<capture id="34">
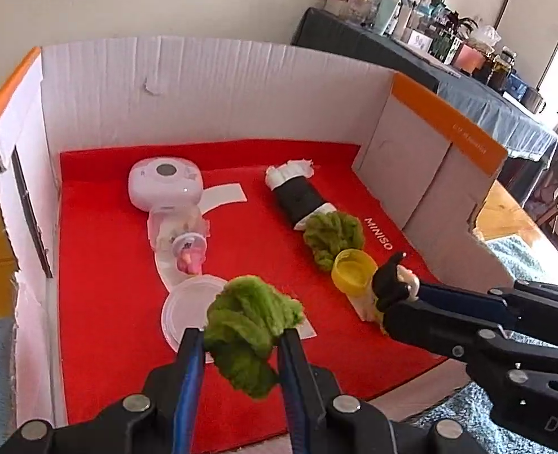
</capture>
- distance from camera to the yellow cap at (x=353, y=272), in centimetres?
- 22.1 centimeters.
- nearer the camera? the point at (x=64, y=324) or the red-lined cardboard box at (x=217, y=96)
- The point at (x=64, y=324).
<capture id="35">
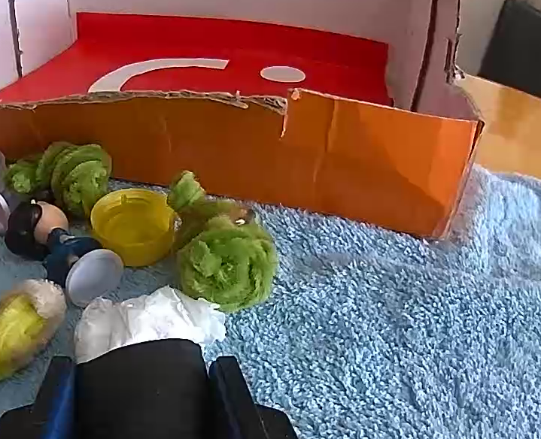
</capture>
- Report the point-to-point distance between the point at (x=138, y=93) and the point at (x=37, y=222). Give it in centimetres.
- 5.8 centimeters.
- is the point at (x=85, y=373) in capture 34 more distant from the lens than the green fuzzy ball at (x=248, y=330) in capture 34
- Yep.
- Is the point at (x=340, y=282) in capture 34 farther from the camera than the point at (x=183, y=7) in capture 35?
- Nope.
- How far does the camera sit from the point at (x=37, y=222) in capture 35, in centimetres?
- 14.7 centimeters.
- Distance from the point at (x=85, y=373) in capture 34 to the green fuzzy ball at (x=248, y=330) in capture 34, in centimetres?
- 9.2 centimeters.
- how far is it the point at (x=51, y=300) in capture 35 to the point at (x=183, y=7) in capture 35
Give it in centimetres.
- 29.4 centimeters.
